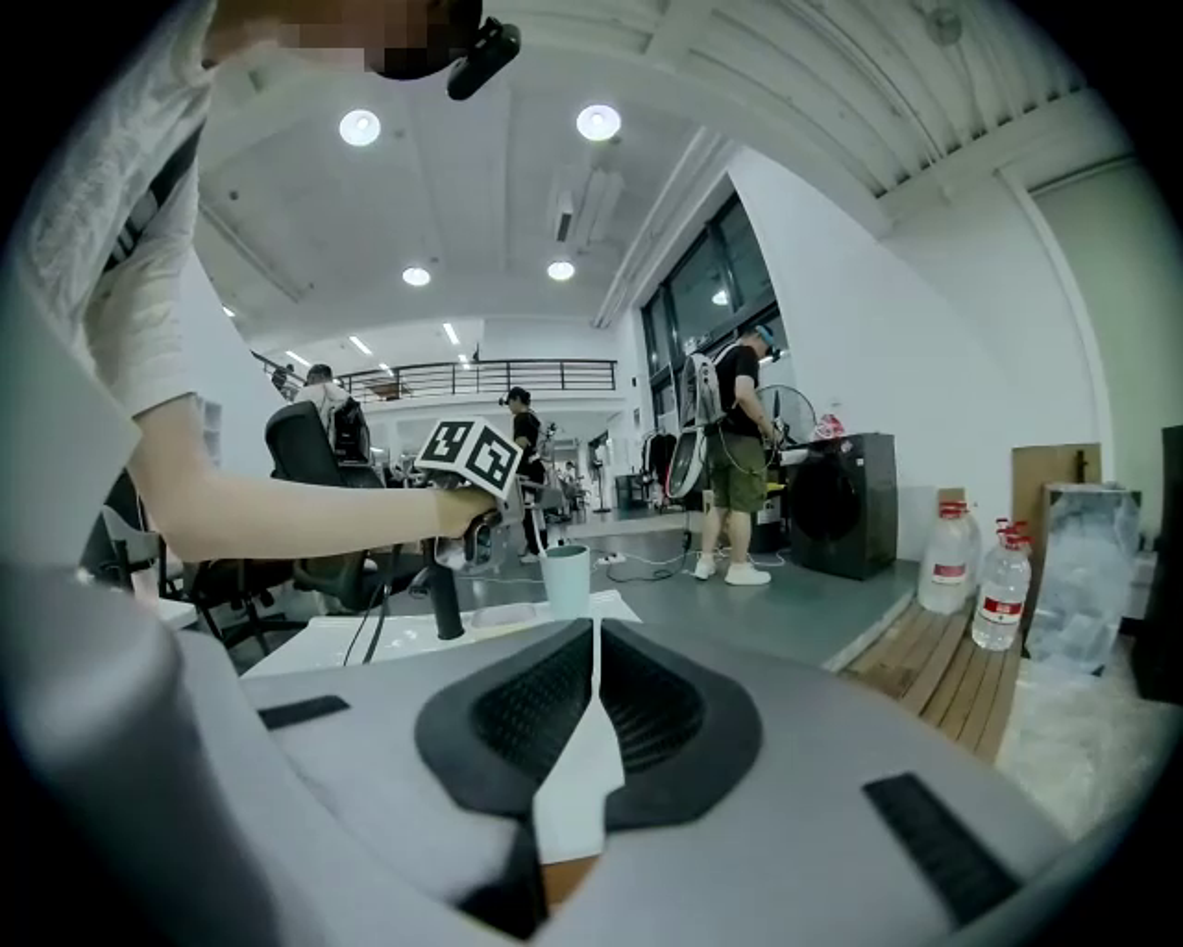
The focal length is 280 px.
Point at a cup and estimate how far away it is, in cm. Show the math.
Location: (566, 578)
Edge pixels: (545, 582), (591, 580)
Apparent size = sqrt((591 - 545)^2 + (582 - 580)^2) = 46 px
Actual size: about 7.6 cm
Distance from the camera = focal length * actual size / apparent size = 280 * 7.6 / 46 = 46.3 cm
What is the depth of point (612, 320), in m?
6.68
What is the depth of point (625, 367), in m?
6.44
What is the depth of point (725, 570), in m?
1.85
